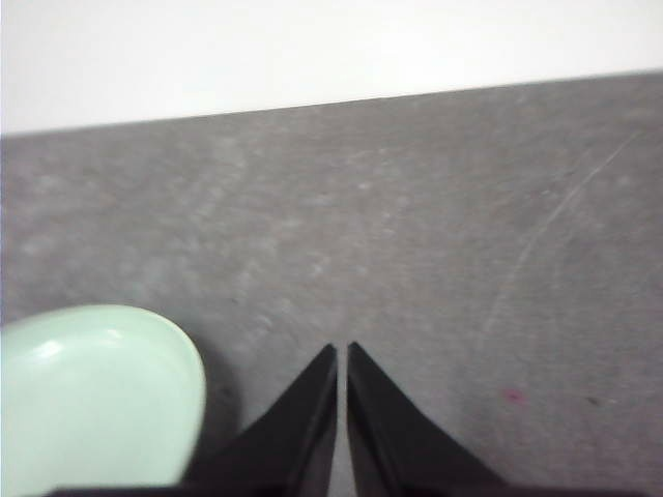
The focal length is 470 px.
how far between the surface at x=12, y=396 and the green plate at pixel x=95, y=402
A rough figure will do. 5 centimeters
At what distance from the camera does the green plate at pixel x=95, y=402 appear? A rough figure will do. 28 centimeters
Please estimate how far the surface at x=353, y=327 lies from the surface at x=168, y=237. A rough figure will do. 22 centimeters
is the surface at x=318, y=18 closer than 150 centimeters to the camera Yes
